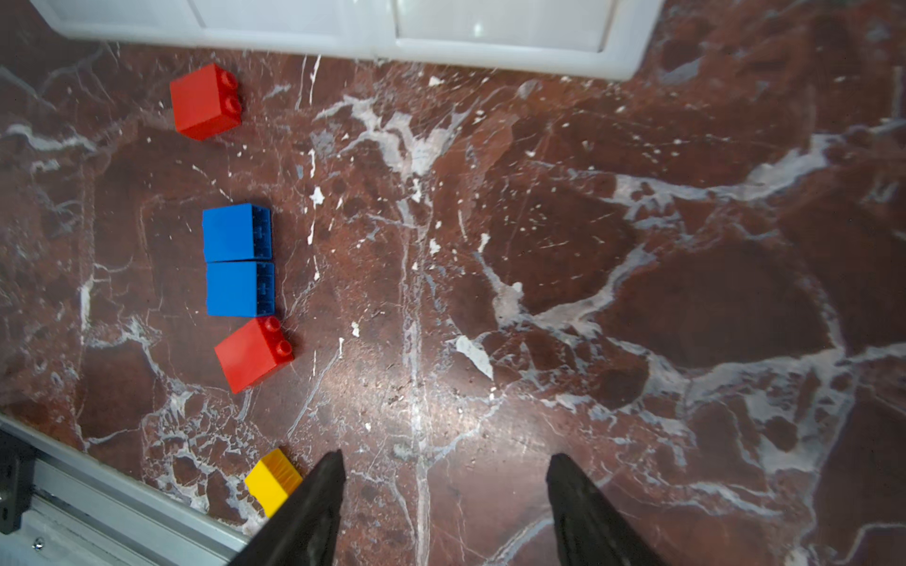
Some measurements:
Operator: which object is farther from the fingertips, the blue lego seen at (x=234, y=227) or the red lego seen at (x=203, y=93)? just the name please.
Robot: red lego
Operator: in the photo, which way should the gripper shift sideways to get out of the way of the yellow lego seen at (x=272, y=480)?
Robot: right
